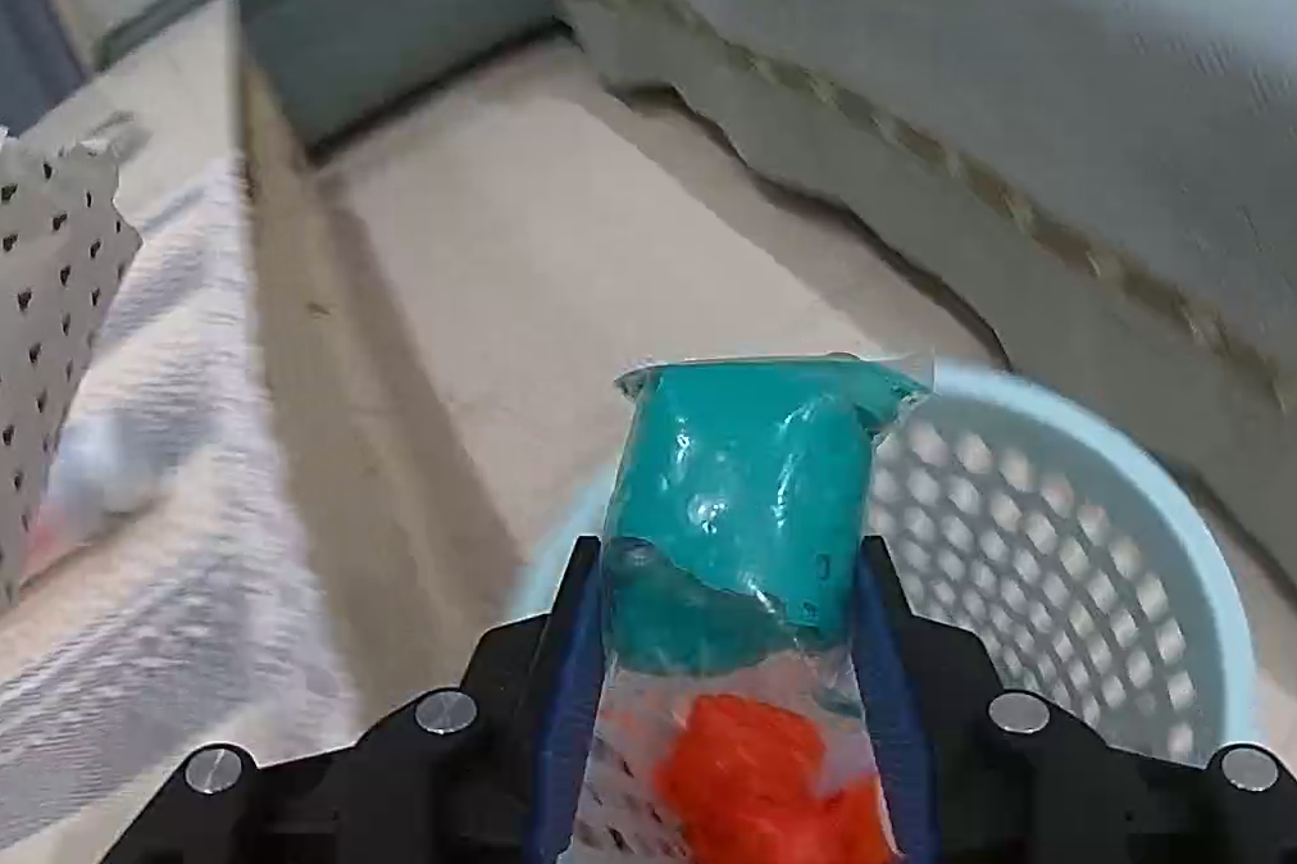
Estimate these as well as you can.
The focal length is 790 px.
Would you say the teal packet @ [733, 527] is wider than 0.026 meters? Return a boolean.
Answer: true
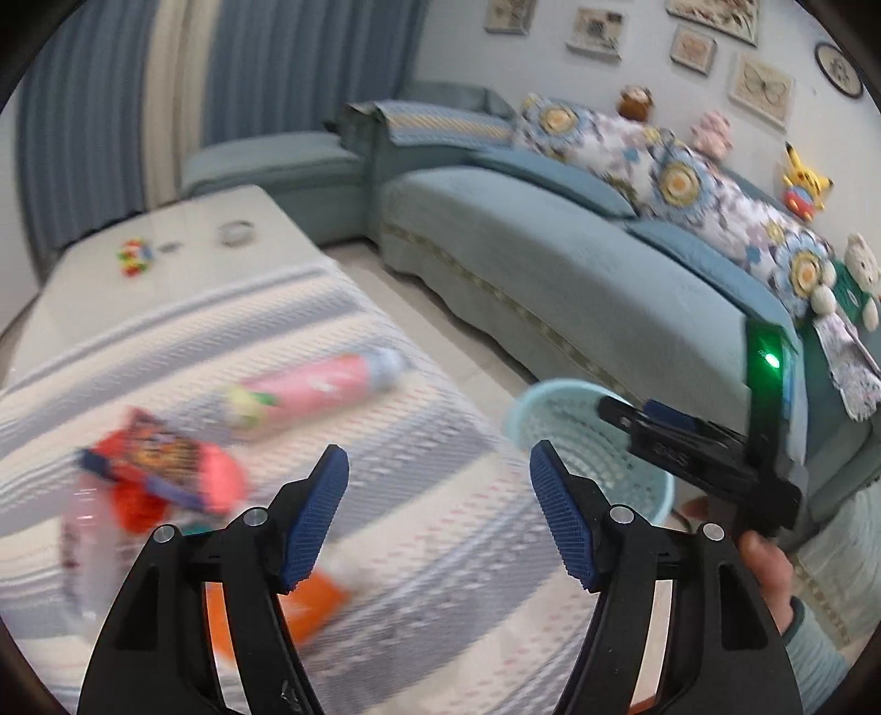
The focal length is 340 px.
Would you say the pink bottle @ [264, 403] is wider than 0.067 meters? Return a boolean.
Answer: false
